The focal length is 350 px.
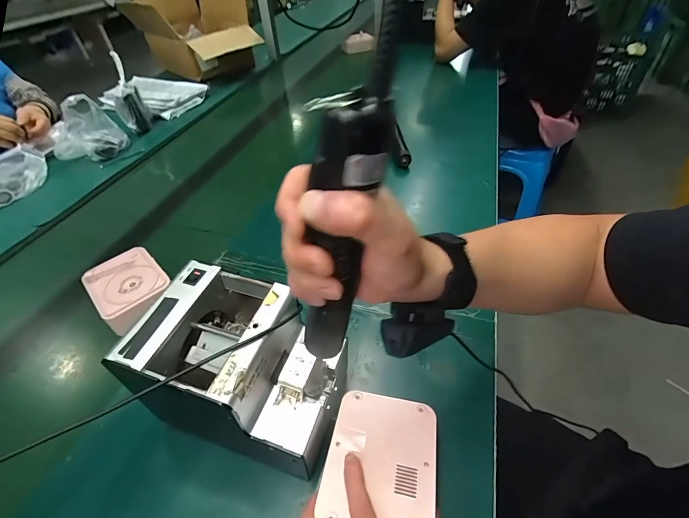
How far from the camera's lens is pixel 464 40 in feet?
3.75

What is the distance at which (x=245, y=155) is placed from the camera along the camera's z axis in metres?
1.08

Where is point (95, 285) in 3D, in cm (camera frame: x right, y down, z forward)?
(-36.9, 3.9, 51.2)

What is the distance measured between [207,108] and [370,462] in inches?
41.80

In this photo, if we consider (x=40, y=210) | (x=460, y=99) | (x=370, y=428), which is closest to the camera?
(x=370, y=428)

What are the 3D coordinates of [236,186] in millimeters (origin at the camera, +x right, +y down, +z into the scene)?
(-366, -244, 1170)

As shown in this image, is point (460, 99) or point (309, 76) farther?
point (309, 76)

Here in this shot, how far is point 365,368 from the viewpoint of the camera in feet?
1.44

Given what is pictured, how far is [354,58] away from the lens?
1.46m

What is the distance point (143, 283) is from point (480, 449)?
505 millimetres

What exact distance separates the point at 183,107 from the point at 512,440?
116.0cm

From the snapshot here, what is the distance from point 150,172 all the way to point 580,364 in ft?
4.03

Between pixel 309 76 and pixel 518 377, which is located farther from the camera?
pixel 309 76

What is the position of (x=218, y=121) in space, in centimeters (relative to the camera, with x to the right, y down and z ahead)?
(-44.1, -48.2, 121.5)

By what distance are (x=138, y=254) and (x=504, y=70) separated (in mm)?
1395

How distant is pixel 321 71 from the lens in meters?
1.57

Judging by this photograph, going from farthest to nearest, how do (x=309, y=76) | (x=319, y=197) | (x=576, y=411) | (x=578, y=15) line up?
1. (x=309, y=76)
2. (x=578, y=15)
3. (x=576, y=411)
4. (x=319, y=197)

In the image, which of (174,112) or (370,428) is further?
(174,112)

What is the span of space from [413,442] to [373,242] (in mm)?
239

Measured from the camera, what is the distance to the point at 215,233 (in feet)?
4.12

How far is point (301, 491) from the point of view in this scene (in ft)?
1.15

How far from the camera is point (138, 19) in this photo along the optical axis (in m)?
1.18

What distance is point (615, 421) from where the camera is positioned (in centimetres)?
67.3
